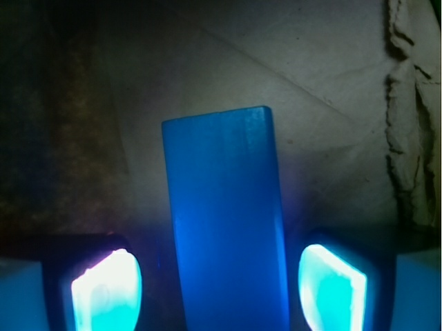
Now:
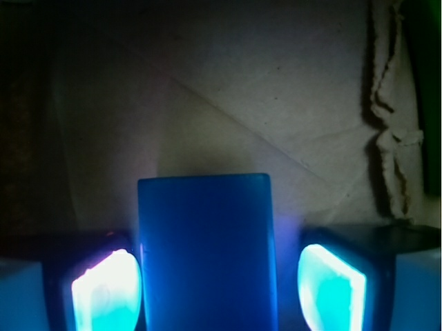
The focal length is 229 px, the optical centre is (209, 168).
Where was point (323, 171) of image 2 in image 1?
[345, 106]
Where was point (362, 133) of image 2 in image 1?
[386, 67]
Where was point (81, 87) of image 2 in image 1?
[126, 45]
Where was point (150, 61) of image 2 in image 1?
[182, 16]
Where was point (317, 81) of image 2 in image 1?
[339, 19]
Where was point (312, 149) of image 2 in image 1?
[334, 85]
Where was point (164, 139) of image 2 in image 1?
[196, 85]
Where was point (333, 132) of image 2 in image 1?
[356, 67]
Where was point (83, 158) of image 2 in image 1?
[131, 106]
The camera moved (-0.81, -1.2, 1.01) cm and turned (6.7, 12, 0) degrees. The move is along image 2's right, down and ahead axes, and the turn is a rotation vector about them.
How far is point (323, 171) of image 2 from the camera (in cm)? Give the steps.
Match in image 1: (345, 106)
Lens distortion: small
With the camera's turn undone = (345, 106) rotated by (-6.7, -12, 0) degrees = (284, 138)
Disparity in x = 284 - 323 = -39 px
Pixels from centre = 284 - 209 = 75 px
Depth = (focal length * move right - pixels from centre * move ahead) / disparity = (229 * (-0.81) - 75 * 1.01) / (-39) = (-185.49 - 75.75) / (-39) = -261.24 / (-39) = 6.7 cm
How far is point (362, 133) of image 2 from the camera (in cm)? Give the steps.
Match in image 1: (386, 67)
Lens distortion: too large to triangulate
Estimated depth: about 7.0 cm
